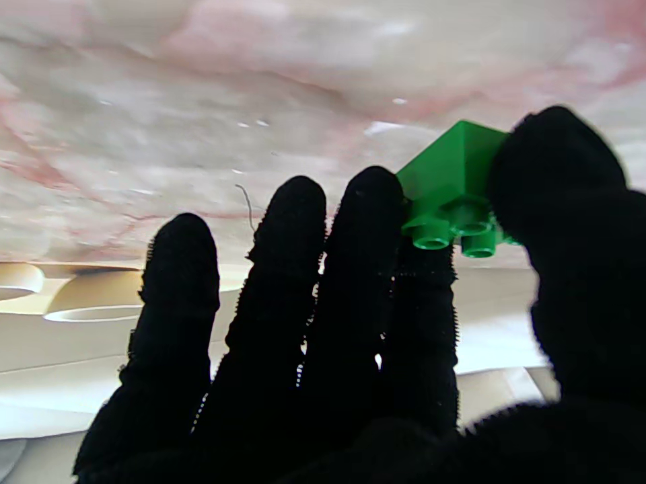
1. Work out whether the green brick near column 453, row 183 or the spot at pixel column 51, row 303 is the more distant one.
the spot at pixel column 51, row 303
2. Find the depth of the spot at pixel column 395, row 44. Give it in inches.
5.2 inches
3. Quick check: how far is the green brick near column 453, row 183 from the spot at pixel column 105, row 36, in inches?
5.0 inches
4. Is the spot at pixel column 503, row 298 less than 8 inches away from where the picture was taken? (yes/no)
no
5. how about the spot at pixel column 441, row 334, is it farther than 3 inches from the camera
(yes/no)
yes
6. Estimate depth: the spot at pixel column 173, row 29. Give it in inches.
4.9 inches
